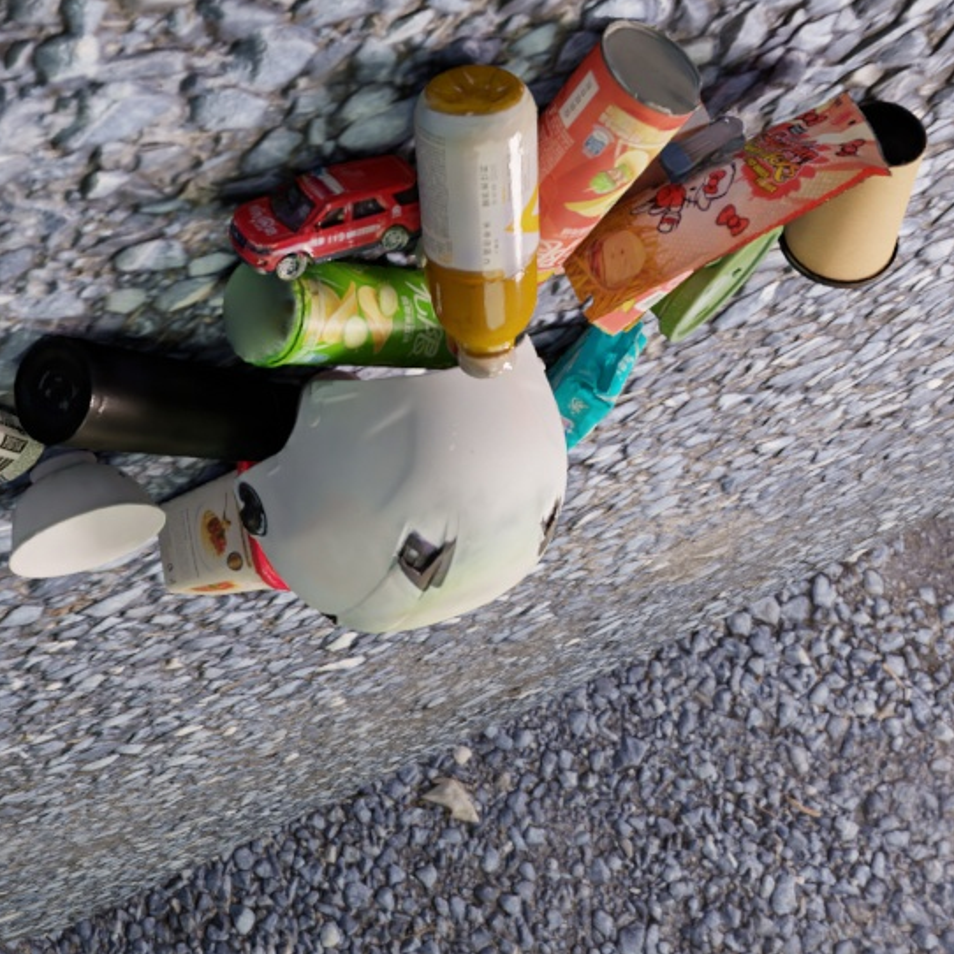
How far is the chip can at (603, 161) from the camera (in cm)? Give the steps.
Edge pixels: (696, 68), (537, 272)
Actual size across the line of sight ≈ 15.7 cm
Size in the image = √((696 − 537)² + (272 − 68)²) = 259 px
Focal length ≈ 1620 px
Distance = focal length × actual size / size in the image = 1620 × 15.7 / 259 = 98.2 cm
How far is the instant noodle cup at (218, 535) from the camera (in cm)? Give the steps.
Edge pixels: (165, 587), (286, 587)
Actual size across the line of sight ≈ 10.1 cm
Size in the image = 286 − 165 = 121 px
Distance = focal length × actual size / size in the image = 1620 × 10.1 / 121 = 135.2 cm
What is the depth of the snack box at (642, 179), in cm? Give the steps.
Edge pixels: (559, 97), (559, 271)
Actual size across the line of sight ≈ 11.7 cm
Size in the image = 271 − 97 = 174 px
Distance = focal length × actual size / size in the image = 1620 × 11.7 / 174 = 108.9 cm
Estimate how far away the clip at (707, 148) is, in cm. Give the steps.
Edge pixels: (659, 168), (743, 124)
Actual size across the line of sight ≈ 6.0 cm
Size in the image = √((743 − 659)² + (168 − 124)²) = 95 px
Distance = focal length × actual size / size in the image = 1620 × 6.0 / 95 = 102.3 cm
